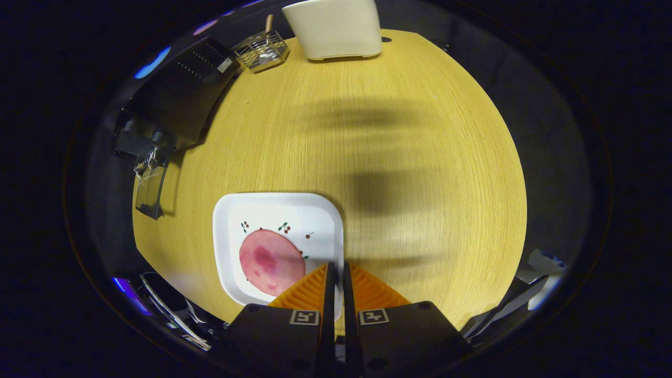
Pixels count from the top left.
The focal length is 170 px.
### How far off is the surface at (445, 185) from whoever took this picture? A rough figure will do.
139 mm

### Point to the food, then give the depth in millimetres.
(270, 261), 156 mm

### Say the depth of the white plate. A rough figure will do.
165 mm

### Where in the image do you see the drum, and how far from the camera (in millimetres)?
Drum not found

### How far away from the viewer does the wooden table @ (399, 157) sit? A rough figure will do.
151 mm

